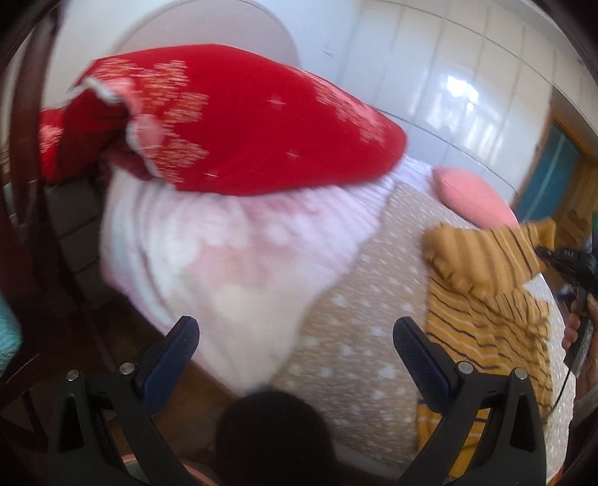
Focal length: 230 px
> Please tell me the depth of the spot at pixel <408, 239> as seen from the camera.
Seen from the camera, the spot at pixel <408, 239> lies at a depth of 389 mm.
> Please tell me the depth of the spot at pixel <166, 162> as seen from the camera.
Seen from the camera, the spot at pixel <166, 162> lies at a depth of 233 mm.
> Please tell me the depth of the spot at pixel <332, 387> as seen from the camera.
Seen from the camera, the spot at pixel <332, 387> lies at a depth of 203 mm.
> Please tell me the depth of the spot at pixel <378, 357> as seen from the camera.
Seen from the camera, the spot at pixel <378, 357> lies at a depth of 205 mm.
